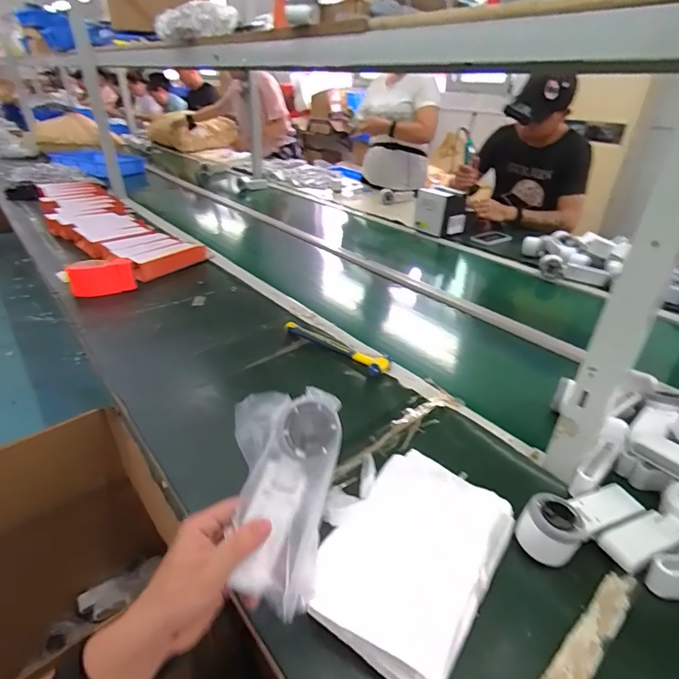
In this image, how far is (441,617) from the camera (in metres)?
0.392

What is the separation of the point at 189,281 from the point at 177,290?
6.7 cm

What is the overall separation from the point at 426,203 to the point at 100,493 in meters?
1.307

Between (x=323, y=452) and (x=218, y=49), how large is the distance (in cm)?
93.1

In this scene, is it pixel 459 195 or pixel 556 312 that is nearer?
pixel 556 312

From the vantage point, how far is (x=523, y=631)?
419mm

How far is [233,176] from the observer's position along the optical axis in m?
2.335

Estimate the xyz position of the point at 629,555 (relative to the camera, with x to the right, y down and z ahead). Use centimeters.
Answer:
(31.2, 23.3, 44.9)

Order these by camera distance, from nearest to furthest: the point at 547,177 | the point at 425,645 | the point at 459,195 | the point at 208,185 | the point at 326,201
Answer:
1. the point at 425,645
2. the point at 459,195
3. the point at 547,177
4. the point at 326,201
5. the point at 208,185

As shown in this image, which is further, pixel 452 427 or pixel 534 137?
pixel 534 137

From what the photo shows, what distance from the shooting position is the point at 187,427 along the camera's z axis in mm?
807

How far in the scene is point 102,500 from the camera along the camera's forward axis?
86.3 cm

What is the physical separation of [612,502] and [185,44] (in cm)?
122.7

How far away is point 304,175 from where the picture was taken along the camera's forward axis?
210.0 cm

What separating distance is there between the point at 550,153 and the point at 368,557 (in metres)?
1.643

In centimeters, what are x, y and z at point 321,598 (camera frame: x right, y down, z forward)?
(-1.7, 24.7, 39.6)

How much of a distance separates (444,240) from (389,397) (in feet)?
2.860

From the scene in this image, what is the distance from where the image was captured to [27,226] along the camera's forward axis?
1363mm

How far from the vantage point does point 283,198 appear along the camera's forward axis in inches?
81.31

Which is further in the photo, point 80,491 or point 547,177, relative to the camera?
point 547,177

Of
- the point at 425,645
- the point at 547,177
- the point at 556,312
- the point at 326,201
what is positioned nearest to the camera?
the point at 425,645

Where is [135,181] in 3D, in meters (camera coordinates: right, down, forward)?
(-1.105, -0.853, 2.250)

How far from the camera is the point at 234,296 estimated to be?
3.354ft
